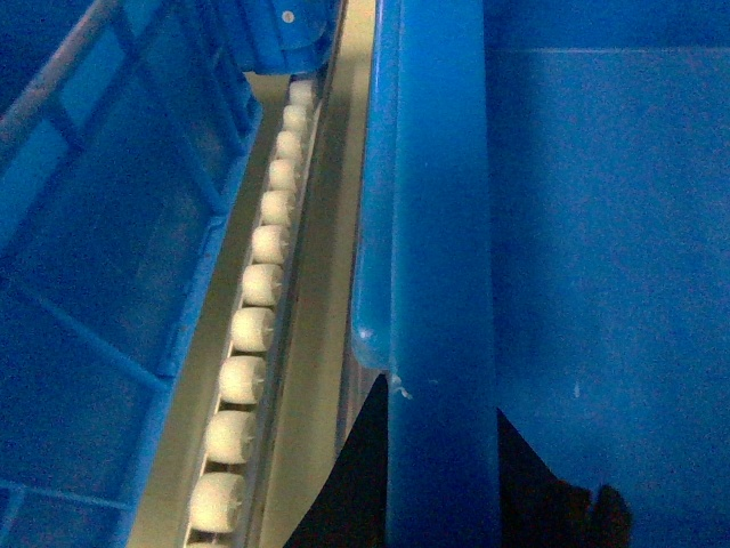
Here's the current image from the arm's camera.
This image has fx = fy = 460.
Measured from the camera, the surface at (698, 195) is 245 millimetres away.
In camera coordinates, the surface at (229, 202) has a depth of 351 millimetres.
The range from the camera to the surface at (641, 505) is 200 millimetres.
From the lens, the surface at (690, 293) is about 230 millimetres away.
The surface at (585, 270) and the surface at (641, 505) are 110 millimetres apart.
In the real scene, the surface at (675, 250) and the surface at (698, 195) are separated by 35 millimetres, point to point.
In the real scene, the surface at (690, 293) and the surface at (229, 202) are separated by 301 millimetres, point to point.
